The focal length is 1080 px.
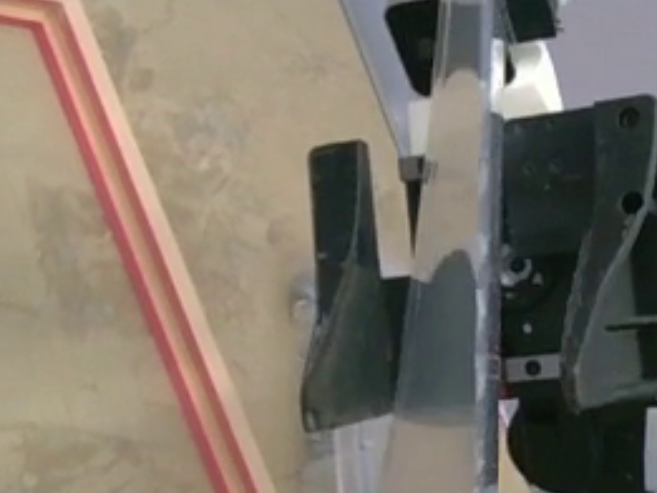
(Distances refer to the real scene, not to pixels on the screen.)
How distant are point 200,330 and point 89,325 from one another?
0.057 m

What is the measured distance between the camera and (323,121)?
0.821 m

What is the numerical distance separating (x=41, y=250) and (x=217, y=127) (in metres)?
0.189

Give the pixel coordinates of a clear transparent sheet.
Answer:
(482, 116)

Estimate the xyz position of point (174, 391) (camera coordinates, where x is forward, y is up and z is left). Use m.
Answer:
(0.583, -0.076, 0.077)

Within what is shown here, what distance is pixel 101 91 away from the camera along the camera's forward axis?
615 mm

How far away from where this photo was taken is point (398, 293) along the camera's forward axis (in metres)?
0.399

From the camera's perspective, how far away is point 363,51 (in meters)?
0.919

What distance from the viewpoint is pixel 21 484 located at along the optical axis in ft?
1.605

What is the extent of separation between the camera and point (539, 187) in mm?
380

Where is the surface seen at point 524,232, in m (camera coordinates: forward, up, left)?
(0.385, 0.005, -0.071)

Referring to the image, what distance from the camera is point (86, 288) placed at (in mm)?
568

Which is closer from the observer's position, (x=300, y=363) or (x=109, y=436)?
(x=109, y=436)

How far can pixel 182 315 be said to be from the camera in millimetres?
590

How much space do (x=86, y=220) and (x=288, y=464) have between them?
170 millimetres

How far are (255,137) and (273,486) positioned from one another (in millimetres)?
259
